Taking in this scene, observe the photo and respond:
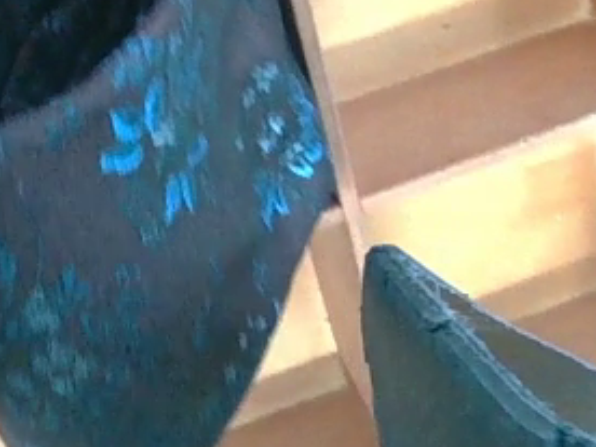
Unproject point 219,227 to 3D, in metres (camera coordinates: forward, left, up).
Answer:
(0.127, 0.011, -0.001)

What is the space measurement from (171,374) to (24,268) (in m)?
0.027

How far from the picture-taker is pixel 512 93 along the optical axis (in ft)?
0.706

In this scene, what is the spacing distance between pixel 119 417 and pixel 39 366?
0.014 metres

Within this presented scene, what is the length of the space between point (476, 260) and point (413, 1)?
0.078 meters

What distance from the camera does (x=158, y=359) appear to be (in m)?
0.127

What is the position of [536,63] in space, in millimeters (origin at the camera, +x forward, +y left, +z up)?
(225, -55, 38)

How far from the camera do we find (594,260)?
10.93 inches

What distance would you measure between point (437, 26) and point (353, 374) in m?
0.095

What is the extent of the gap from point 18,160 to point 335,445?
16.7cm

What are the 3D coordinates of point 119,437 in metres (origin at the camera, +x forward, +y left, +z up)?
(0.129, 0.025, -0.029)

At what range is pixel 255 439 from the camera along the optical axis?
261 mm

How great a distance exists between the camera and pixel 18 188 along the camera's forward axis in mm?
107

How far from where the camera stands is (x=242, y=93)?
12.9 centimetres

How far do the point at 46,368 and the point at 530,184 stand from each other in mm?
171

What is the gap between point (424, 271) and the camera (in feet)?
0.426

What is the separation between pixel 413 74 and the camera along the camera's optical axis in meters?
0.233

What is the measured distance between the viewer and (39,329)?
4.61 inches
